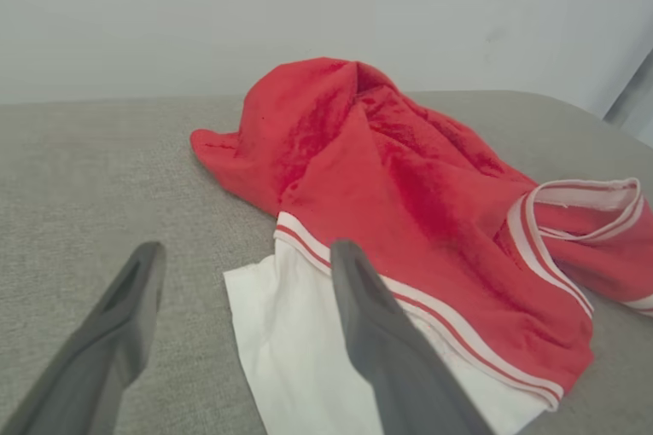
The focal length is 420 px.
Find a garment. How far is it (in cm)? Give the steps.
Position in the image: (370, 171)
Edge pixels: (326, 58), (531, 419)
Span in the image = sqrt((531 - 326)^2 + (419 - 58)^2) = 415 px
True span: about 23.9 cm
Depth = focal length * true span / span in the image = 420 * 23.9 / 415 = 24.2 cm
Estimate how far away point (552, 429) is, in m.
0.191
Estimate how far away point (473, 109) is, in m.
0.467
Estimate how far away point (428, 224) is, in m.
0.245
